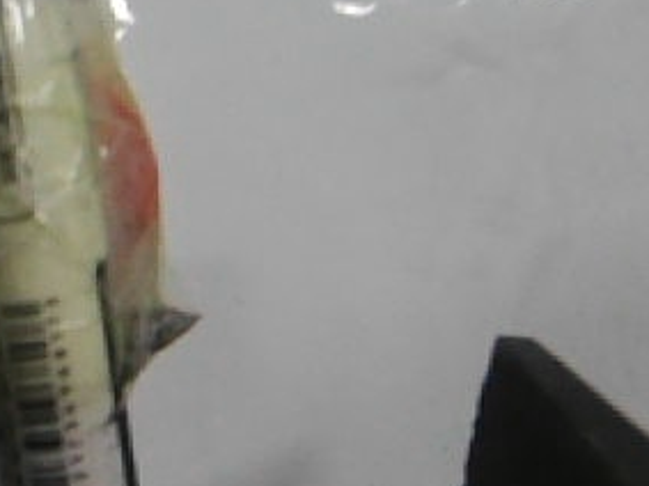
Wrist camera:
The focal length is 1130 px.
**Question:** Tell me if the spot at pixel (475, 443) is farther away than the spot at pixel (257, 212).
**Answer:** No

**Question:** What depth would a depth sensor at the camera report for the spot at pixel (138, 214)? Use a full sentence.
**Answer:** Seen from the camera, the spot at pixel (138, 214) lies at a depth of 136 mm.

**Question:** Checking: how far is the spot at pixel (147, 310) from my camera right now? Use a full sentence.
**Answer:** Looking through the camera, the spot at pixel (147, 310) is about 138 mm away.

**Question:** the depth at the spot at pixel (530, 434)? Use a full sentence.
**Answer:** The estimated depth of the spot at pixel (530, 434) from the camera is 106 mm.

